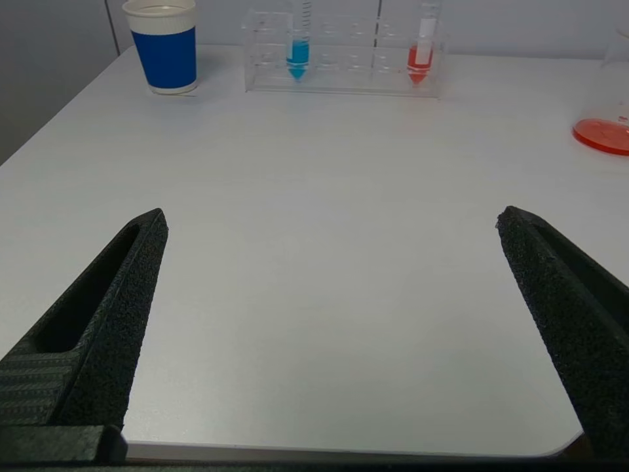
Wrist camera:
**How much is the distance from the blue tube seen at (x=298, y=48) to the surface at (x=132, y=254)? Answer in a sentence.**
Taking depth into account, the blue tube seen at (x=298, y=48) and the surface at (x=132, y=254) are 47.9 centimetres apart.

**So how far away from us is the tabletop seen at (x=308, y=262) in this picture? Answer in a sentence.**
From the viewpoint of this photo, the tabletop seen at (x=308, y=262) is 30.2 centimetres away.

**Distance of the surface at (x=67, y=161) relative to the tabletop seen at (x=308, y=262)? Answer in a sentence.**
The vector from the tabletop seen at (x=308, y=262) to the surface at (x=67, y=161) has a length of 25.8 centimetres.

